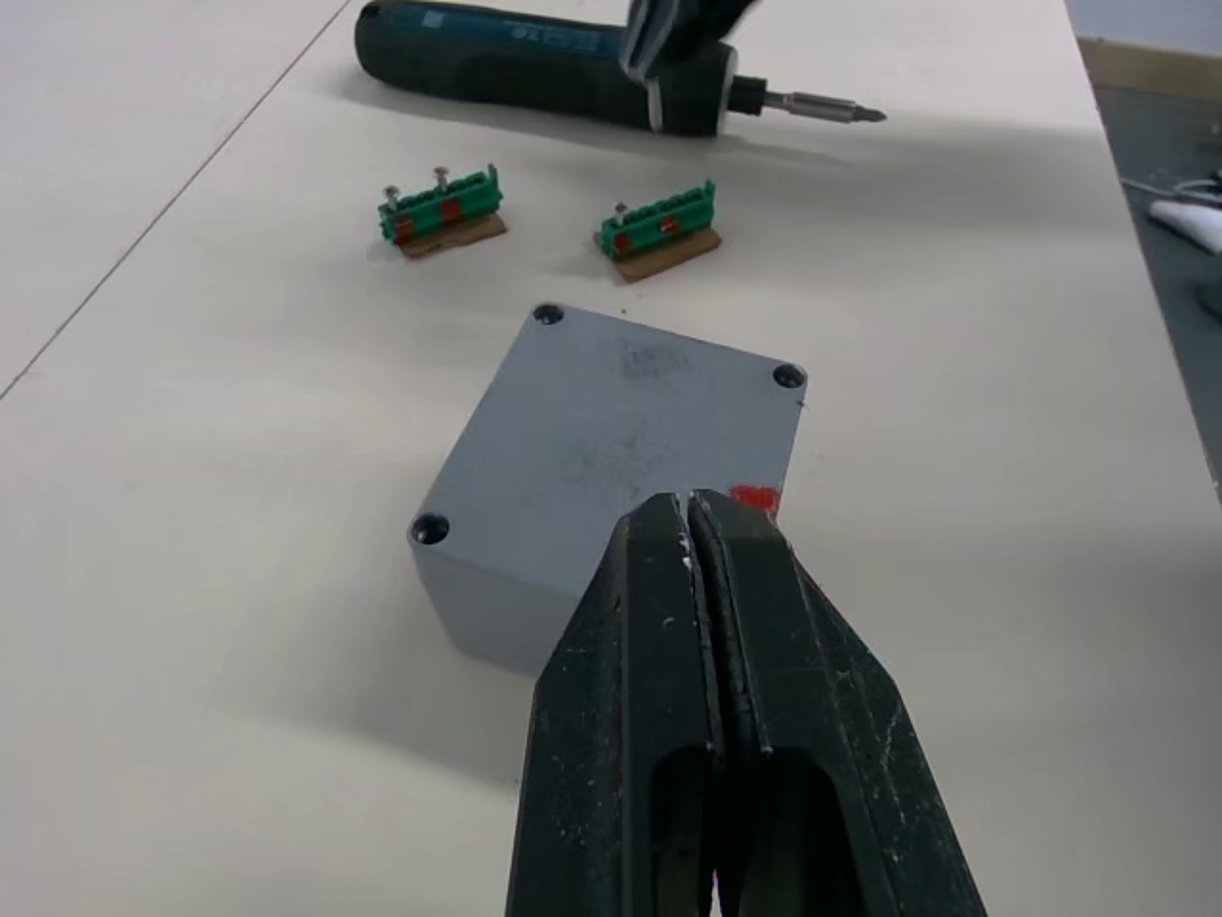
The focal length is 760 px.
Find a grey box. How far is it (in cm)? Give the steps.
Pixel: (604, 411)
Edge pixels: (506, 663), (692, 338)
Size in pixels = √((692 − 506)² + (663 − 338)²) = 374 px
Actual size ≈ 9.4 cm
Distance from the camera = focal length × actual size / size in pixels = 760 × 9.4 / 374 = 19.1 cm
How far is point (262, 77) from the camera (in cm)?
36.1
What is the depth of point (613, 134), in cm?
34.0
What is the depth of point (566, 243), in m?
0.300
